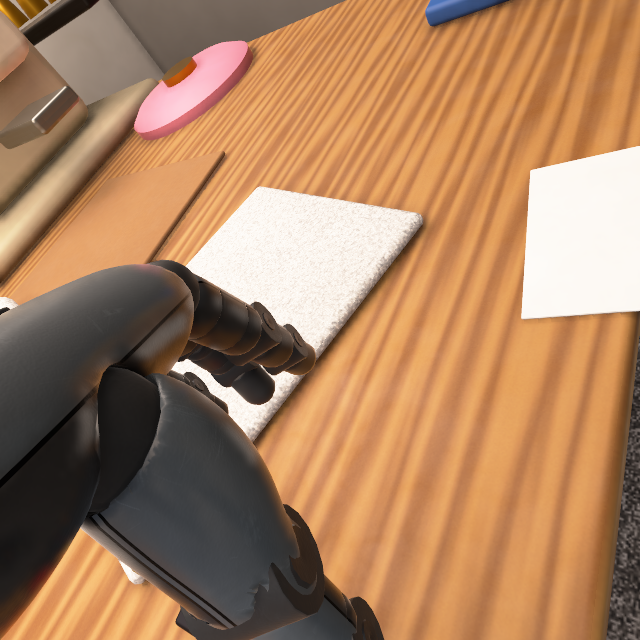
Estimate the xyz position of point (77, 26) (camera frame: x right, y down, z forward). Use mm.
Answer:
(-1038, -1257, 2122)

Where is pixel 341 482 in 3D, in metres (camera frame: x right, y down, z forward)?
(0.019, 0.140, 0.427)

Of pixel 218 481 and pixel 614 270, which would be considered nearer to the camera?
pixel 218 481

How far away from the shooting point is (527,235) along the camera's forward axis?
0.485m

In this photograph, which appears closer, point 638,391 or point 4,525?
point 4,525

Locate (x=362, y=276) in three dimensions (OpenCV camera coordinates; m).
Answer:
(0.047, -0.048, 0.545)

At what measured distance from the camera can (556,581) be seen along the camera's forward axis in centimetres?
31.1

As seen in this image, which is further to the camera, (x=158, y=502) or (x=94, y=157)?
(x=94, y=157)

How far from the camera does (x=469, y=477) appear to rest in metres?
0.376

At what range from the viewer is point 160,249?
87.7 cm

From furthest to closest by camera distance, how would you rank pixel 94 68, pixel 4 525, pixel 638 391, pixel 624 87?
1. pixel 94 68
2. pixel 638 391
3. pixel 624 87
4. pixel 4 525

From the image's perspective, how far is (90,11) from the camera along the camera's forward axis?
216.4cm

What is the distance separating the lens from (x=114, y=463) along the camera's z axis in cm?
7.8

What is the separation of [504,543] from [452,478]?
0.192ft

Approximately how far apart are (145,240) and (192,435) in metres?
0.885

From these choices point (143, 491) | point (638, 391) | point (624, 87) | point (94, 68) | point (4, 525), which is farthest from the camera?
point (94, 68)

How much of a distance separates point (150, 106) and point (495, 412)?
1.265 meters

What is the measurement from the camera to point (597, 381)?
37.2 centimetres

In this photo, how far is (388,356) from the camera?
48.4cm

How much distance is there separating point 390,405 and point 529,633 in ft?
0.644

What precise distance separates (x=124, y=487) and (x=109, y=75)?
2.610m

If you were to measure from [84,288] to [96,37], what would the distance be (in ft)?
8.556

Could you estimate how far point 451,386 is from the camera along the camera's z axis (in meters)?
0.430
